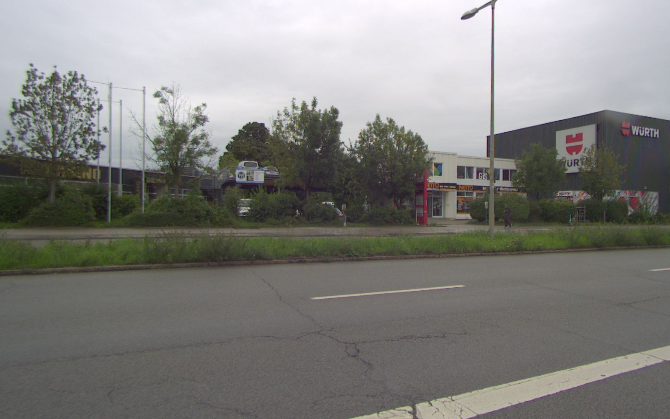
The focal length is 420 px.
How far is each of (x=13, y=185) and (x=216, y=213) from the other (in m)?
10.7

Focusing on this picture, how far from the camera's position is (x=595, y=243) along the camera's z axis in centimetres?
1453

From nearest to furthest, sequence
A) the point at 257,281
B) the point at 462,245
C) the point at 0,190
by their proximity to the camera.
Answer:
1. the point at 257,281
2. the point at 462,245
3. the point at 0,190

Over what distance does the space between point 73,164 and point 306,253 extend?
19.2 metres

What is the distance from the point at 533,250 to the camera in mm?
13349

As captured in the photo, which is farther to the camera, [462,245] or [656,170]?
[656,170]

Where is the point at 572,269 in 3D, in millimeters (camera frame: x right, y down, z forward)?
(5818, 1408, 10103)

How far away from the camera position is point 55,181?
85.0 feet

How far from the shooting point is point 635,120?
163 feet

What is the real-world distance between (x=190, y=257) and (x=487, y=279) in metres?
6.42

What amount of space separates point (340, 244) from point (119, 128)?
24.4 metres

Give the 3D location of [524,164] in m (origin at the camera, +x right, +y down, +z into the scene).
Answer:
(17.93, -4.11, 38.94)

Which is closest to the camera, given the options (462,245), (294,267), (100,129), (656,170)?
(294,267)

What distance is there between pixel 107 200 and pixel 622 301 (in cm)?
2543

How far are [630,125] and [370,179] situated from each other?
123ft

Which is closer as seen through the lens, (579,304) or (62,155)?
(579,304)

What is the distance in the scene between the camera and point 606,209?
4201cm

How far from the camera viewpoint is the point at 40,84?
2276 centimetres

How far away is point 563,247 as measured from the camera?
46.0 ft

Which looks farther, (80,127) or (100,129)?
(80,127)

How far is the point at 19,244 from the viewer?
29.4 ft

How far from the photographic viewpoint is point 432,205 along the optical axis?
52.4 meters

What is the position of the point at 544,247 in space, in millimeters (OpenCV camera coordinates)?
(6913, 1187, 13622)
